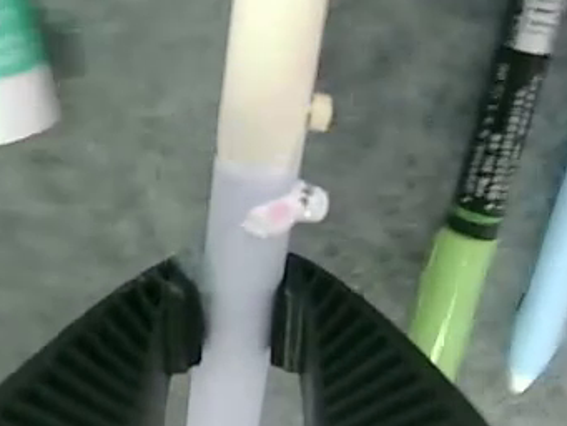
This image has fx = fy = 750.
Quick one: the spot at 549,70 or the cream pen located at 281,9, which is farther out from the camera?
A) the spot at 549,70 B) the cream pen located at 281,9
A

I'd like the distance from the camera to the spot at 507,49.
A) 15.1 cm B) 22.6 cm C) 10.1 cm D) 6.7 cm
A

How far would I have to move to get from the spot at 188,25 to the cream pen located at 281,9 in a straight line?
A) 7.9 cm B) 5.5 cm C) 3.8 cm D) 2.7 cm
B

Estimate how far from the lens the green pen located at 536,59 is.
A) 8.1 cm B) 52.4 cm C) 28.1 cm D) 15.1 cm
D

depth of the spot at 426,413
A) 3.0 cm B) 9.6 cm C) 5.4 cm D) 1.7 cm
B

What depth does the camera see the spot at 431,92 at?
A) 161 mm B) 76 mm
A

